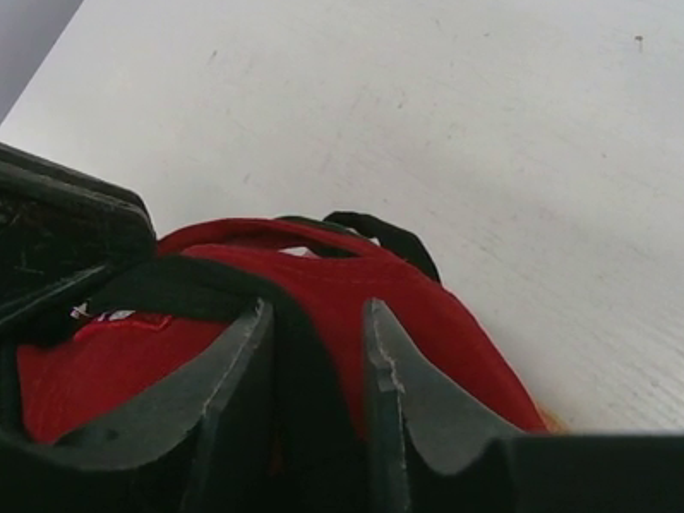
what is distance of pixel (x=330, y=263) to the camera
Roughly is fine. 6 inches
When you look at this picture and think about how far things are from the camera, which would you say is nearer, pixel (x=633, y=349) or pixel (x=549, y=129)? pixel (x=633, y=349)
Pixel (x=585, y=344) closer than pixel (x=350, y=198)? yes
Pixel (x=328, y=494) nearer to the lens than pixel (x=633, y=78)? yes
